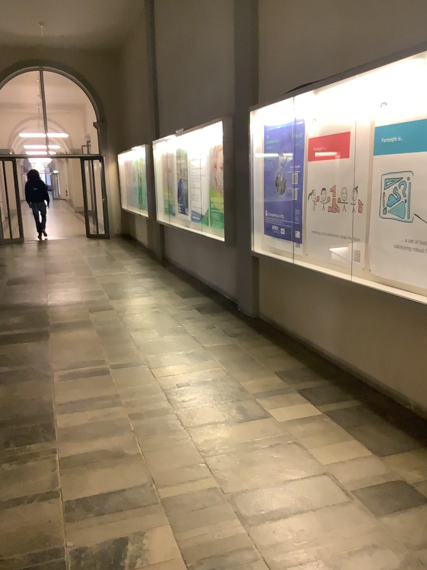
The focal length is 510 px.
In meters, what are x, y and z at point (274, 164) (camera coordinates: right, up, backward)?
(0.56, 1.10, -4.67)

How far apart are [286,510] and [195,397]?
136 centimetres

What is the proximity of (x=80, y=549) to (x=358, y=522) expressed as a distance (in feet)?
3.98

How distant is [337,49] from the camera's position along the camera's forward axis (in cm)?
377

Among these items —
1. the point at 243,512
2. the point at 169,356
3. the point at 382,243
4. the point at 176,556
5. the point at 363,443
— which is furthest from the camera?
the point at 169,356

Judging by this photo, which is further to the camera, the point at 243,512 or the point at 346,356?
the point at 346,356

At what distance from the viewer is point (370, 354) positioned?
3.76m

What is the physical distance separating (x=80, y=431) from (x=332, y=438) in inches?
60.1

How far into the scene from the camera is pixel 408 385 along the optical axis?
334cm

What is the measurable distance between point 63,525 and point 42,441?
840mm

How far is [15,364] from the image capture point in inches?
172

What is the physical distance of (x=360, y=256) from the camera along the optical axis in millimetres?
3696

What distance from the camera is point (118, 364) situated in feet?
14.1

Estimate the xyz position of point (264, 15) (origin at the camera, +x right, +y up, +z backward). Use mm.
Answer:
(491, 2555, -4829)

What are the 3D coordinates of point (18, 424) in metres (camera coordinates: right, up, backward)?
(-1.26, -0.89, -3.29)

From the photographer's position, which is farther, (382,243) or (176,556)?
(382,243)

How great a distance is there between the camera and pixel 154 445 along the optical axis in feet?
9.81

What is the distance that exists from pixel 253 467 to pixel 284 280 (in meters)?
2.52

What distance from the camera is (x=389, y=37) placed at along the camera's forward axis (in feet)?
10.6

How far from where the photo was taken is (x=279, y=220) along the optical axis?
4764 mm

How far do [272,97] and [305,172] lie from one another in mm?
901

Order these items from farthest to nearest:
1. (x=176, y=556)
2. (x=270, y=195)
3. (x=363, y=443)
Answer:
(x=270, y=195)
(x=363, y=443)
(x=176, y=556)

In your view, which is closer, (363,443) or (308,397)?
(363,443)
